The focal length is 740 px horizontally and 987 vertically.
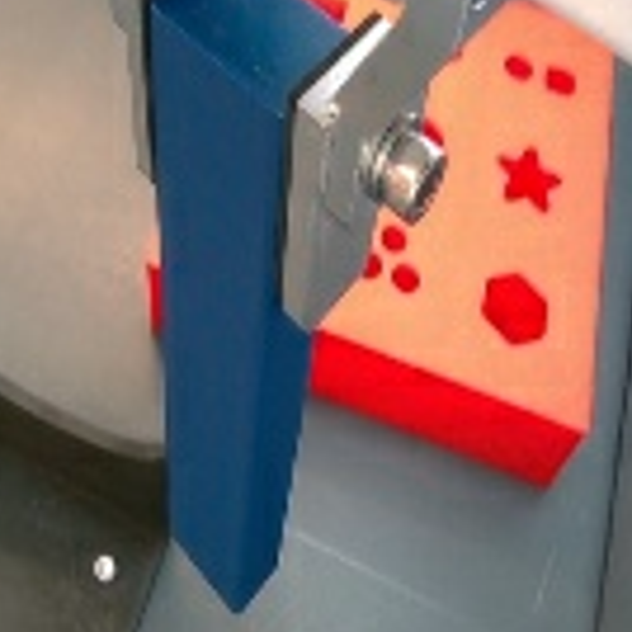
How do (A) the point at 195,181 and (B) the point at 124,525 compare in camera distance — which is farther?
(B) the point at 124,525

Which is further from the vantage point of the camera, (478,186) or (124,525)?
(478,186)

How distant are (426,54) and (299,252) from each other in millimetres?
36

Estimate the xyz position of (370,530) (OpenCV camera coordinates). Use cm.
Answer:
(2.7, 8.4, 38.8)

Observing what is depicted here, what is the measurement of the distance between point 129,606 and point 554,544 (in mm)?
220

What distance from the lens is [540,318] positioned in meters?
0.397

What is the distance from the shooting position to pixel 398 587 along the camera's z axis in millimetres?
378

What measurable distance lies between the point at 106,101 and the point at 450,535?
1.003 ft

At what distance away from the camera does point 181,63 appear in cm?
12.7

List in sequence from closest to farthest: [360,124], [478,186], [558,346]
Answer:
[360,124], [558,346], [478,186]

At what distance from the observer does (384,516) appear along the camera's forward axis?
39.3 centimetres

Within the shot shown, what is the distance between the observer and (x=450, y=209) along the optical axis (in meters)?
0.421

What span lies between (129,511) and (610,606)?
23.9 centimetres

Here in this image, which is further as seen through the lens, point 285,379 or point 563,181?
point 563,181

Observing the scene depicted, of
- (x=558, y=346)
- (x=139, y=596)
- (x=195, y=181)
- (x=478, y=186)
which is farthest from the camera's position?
(x=478, y=186)

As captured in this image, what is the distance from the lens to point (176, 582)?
0.361 metres

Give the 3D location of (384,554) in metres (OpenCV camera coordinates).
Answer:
(0.034, 0.092, 0.384)

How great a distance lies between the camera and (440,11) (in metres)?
0.100

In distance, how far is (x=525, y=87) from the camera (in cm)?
46.9

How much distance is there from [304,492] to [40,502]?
0.138 meters

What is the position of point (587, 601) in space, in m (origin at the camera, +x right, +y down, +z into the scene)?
(0.135, 0.108, 0.388)

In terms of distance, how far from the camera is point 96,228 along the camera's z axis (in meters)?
0.447

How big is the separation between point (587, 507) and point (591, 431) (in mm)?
35
